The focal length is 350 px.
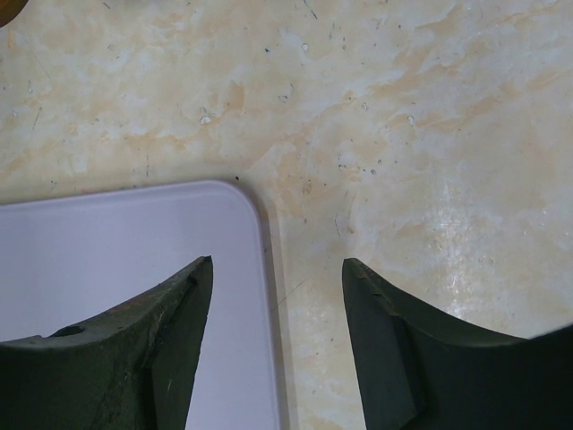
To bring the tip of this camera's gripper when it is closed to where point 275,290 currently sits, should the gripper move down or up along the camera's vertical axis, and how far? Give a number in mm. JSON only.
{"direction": "down", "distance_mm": 30}

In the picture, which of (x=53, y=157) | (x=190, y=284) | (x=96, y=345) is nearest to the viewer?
(x=96, y=345)

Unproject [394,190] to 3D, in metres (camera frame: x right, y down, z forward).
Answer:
(0.068, -0.017, 0.222)

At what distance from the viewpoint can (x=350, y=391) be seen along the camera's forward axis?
0.233 meters

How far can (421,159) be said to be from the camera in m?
0.218

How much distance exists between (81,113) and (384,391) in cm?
28.5

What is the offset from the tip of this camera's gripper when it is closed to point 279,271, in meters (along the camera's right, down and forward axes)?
(-0.001, 0.017, 0.091)

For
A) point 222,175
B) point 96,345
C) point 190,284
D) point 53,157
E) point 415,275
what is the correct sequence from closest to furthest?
point 96,345 → point 190,284 → point 415,275 → point 222,175 → point 53,157

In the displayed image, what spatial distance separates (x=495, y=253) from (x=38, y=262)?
1.097 feet

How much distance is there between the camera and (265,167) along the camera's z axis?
0.785ft

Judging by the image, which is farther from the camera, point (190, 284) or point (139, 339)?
point (190, 284)

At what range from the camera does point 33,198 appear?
11.06 inches

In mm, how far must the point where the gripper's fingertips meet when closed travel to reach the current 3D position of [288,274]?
92

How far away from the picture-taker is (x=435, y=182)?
21.7 cm

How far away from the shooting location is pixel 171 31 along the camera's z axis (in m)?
0.250

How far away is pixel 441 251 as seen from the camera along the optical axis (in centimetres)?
21.8

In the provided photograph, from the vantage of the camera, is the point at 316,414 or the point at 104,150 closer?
the point at 316,414

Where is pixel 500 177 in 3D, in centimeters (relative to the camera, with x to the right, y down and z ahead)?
(12.8, -2.4, 20.9)

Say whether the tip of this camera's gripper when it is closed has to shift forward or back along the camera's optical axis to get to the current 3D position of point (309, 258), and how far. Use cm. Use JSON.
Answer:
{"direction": "forward", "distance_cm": 8.6}

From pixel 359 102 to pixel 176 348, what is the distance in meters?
0.185

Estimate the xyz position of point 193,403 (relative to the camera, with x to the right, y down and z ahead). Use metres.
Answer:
(-0.068, 0.137, 0.256)

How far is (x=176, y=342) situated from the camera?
100mm

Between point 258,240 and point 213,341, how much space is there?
8.1cm

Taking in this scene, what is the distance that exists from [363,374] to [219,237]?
0.155 m

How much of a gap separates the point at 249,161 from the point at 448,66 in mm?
139

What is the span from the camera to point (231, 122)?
243 millimetres
